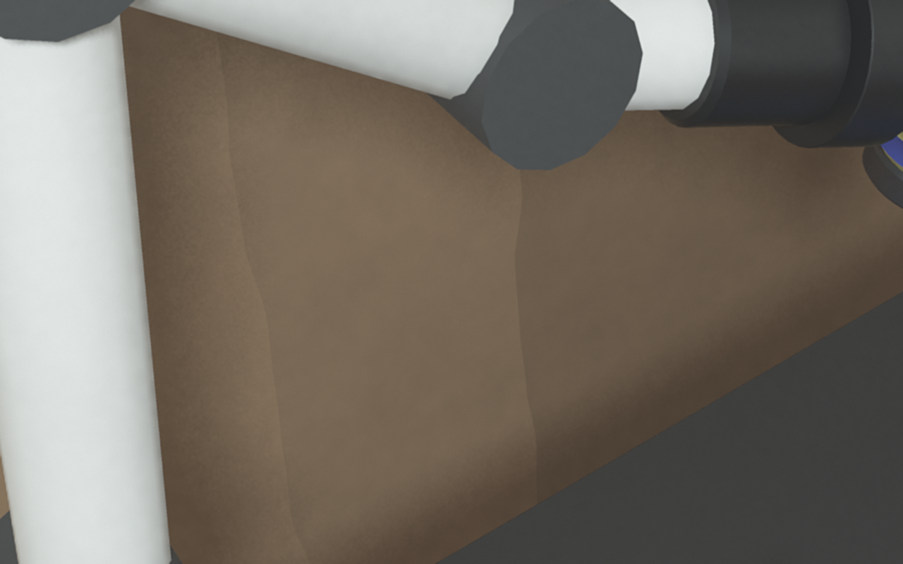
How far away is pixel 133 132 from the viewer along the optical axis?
38.72 inches

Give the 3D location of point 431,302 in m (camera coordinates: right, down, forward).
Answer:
(-0.013, 0.013, 1.187)

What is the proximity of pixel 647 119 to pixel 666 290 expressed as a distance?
15.4cm

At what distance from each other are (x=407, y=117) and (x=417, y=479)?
28.8 centimetres

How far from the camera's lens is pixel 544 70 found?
0.64 m

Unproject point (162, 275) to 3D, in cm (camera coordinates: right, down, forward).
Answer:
(-15.9, -0.4, 104.5)

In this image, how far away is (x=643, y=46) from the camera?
2.201 feet

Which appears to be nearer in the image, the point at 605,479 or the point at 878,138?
the point at 878,138

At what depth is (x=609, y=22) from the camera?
648 millimetres

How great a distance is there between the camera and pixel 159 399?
3.580 feet

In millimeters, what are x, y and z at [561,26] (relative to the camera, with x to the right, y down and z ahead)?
(37, -86, 637)

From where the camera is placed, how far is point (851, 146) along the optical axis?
734 mm

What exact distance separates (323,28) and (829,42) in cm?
21.3

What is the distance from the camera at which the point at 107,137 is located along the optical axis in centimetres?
53.5

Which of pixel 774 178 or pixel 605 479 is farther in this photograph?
pixel 774 178

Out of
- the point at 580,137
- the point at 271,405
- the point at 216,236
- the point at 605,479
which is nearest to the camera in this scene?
the point at 580,137

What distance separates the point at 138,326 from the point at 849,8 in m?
0.29

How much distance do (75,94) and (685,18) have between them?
24.9 cm

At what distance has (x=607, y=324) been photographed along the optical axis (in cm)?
130.6

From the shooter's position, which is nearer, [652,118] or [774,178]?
[652,118]

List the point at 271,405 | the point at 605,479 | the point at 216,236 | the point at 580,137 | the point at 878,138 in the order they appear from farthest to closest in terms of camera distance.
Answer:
1. the point at 271,405
2. the point at 216,236
3. the point at 605,479
4. the point at 878,138
5. the point at 580,137

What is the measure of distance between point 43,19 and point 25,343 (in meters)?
0.12

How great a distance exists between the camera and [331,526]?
1242 mm
